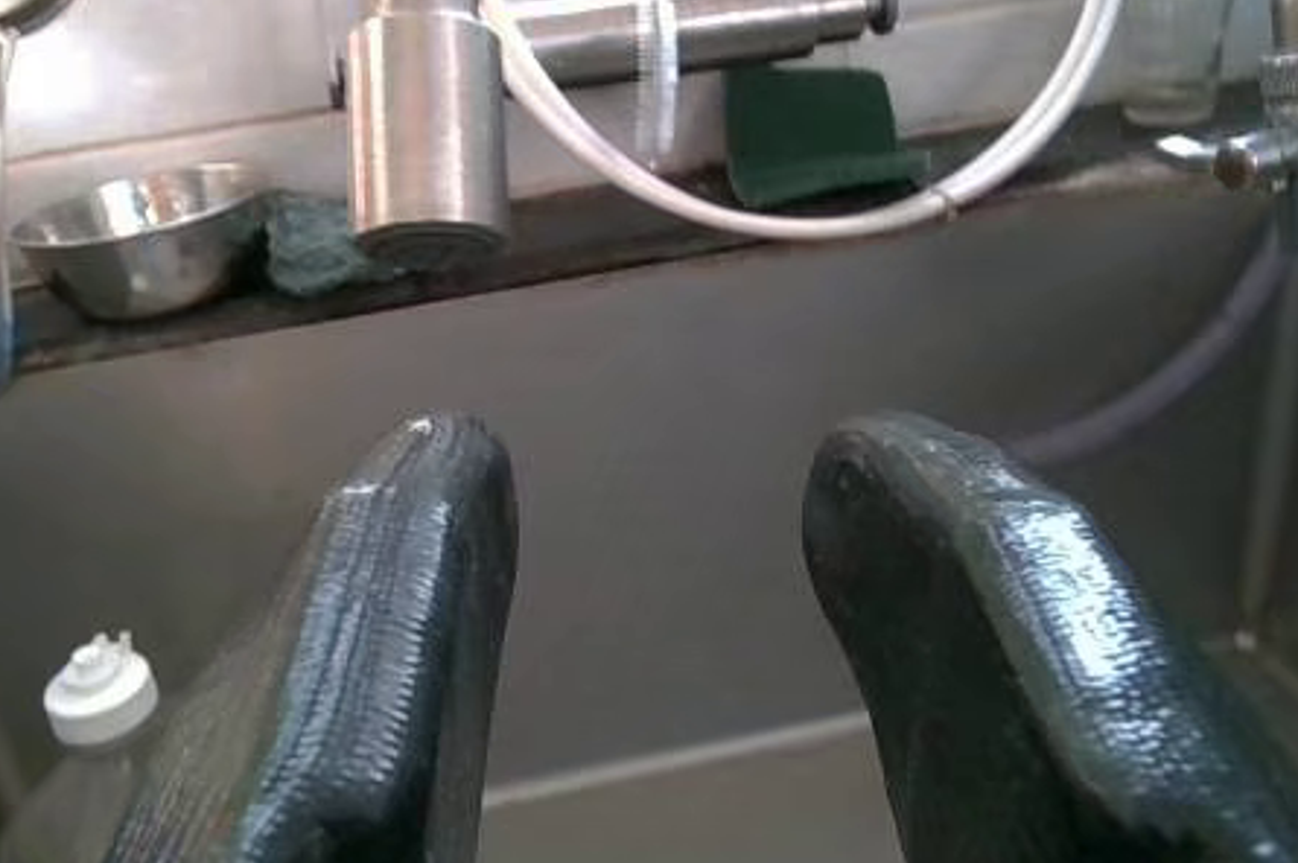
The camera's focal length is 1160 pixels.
**Question:** Answer with the object that is smaller in real life, the white cap at pixel (103, 692) or the small steel bowl at pixel (150, 246).
**Answer:** white cap

**Question:** left or right: which way should the small steel bowl at pixel (150, 246) move to be centred horizontally in the shot?
**Answer:** right

**Question:** In this image, would the sponge be right or left of the small steel bowl at pixel (150, 246)?
**Answer:** right

**Question:** Left or right: which way does the white cap at pixel (103, 692) travel to reach the sponge in this shot?
**Answer:** right

